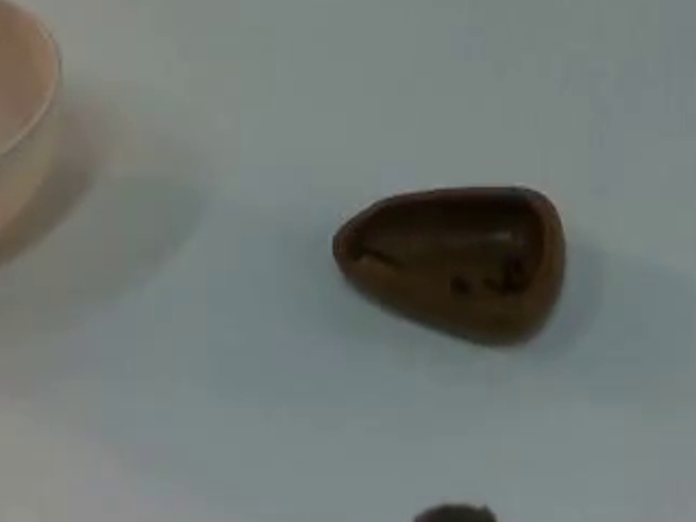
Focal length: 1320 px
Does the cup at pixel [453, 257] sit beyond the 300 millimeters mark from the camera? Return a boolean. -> true
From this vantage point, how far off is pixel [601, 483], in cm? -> 48.1 centimeters
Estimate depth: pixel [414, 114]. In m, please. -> 0.632 meters
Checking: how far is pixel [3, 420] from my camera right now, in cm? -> 51.7 centimeters
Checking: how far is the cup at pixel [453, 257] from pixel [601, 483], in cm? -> 11.7 centimeters
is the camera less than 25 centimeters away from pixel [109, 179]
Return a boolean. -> false
